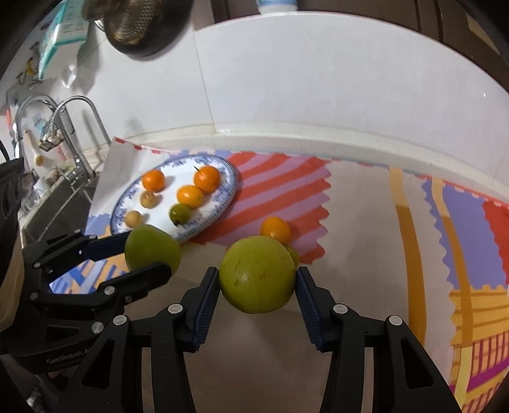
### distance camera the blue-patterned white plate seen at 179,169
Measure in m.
0.335 metres

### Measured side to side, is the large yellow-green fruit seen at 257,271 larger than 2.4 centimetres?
Yes

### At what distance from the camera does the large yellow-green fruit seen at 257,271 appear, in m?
0.098 metres

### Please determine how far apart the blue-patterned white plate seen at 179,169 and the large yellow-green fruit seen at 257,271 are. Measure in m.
0.301 metres

